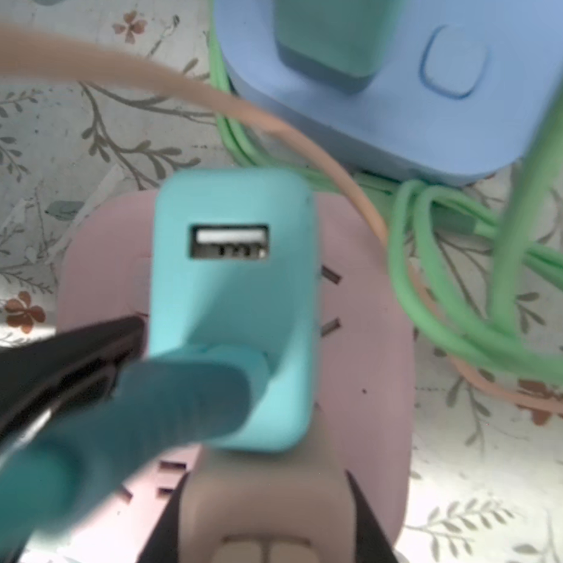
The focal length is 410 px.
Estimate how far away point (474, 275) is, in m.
0.136
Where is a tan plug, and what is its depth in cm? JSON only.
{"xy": [266, 562], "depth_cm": 5.7}
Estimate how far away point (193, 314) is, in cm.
6.3
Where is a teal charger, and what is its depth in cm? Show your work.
Location: (231, 296)
Endpoints: (150, 305), (318, 312)
Size in the image = sqrt((318 - 150)^2 + (312 - 305)^2) = 168 px
Actual size ≈ 2.6 cm
Depth = focal length * actual size / size in the image = 410 * 2.6 / 168 = 6.3 cm
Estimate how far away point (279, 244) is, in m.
0.062
